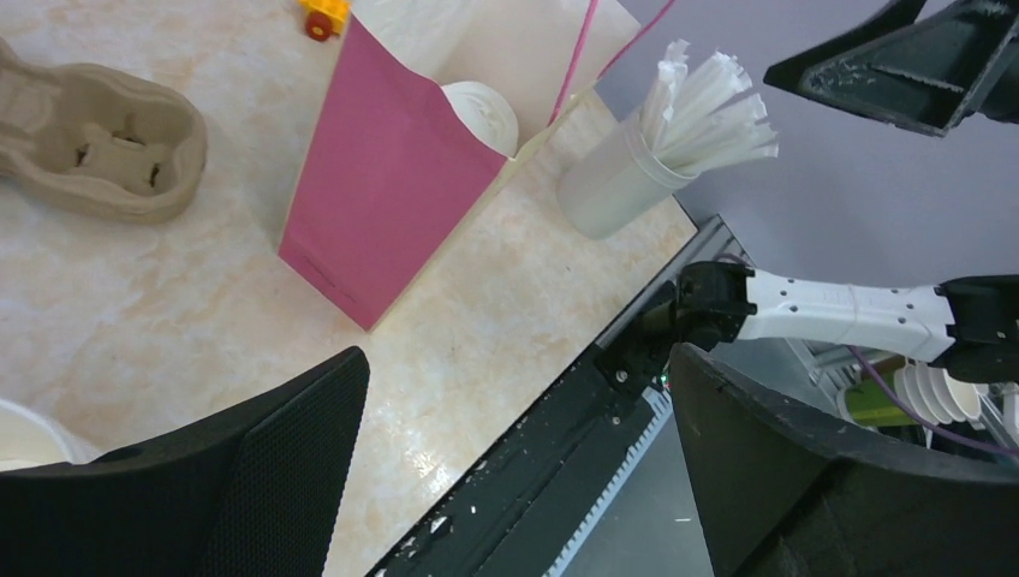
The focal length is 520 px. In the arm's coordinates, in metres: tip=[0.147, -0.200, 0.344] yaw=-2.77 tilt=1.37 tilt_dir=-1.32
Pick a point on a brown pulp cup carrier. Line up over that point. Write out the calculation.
Brown pulp cup carrier: pixel (103, 141)
Spot straight below the gripper: (302, 479)
Offset right in the image ~ -0.192 m
Offset up in the image ~ 0.224 m
Image right, in the arm's axes = (cos(yaw), sin(yaw)) = (cos(-2.77), sin(-2.77)) = (-0.932, -0.363)
Image up, in the arm's axes = (-sin(yaw), cos(yaw)) = (0.363, -0.932)
Move = offset right * image right + offset up * image up = -0.192 * (-0.932, -0.363) + 0.224 * (0.363, -0.932) = (0.260, -0.139) m
Goal = tip + move = (0.147, -0.200) + (0.260, -0.139) = (0.407, -0.339) m
Length of the move = sqrt(0.260**2 + (-0.139)**2) = 0.295 m
Lined up to begin with (within 0.02 m)? 0.295 >= 0.02, so no
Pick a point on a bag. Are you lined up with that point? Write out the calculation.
Bag: pixel (401, 173)
Spot straight below the gripper: (302, 479)
Offset right in the image ~ -0.007 m (measured in the arm's xy plane; from this camera angle, the point appears right of the landing spot)
Offset up in the image ~ 0.150 m
Image right, in the arm's axes = (cos(yaw), sin(yaw)) = (cos(-2.77), sin(-2.77)) = (-0.932, -0.363)
Image up, in the arm's axes = (-sin(yaw), cos(yaw)) = (0.363, -0.932)
Move = offset right * image right + offset up * image up = -0.007 * (-0.932, -0.363) + 0.150 * (0.363, -0.932) = (0.061, -0.137) m
Goal = tip + move = (0.147, -0.200) + (0.061, -0.137) = (0.208, -0.337) m
Length of the move = sqrt(0.061**2 + (-0.137)**2) = 0.150 m
Lined up (within 0.02 m)? 0.150 >= 0.02, so no
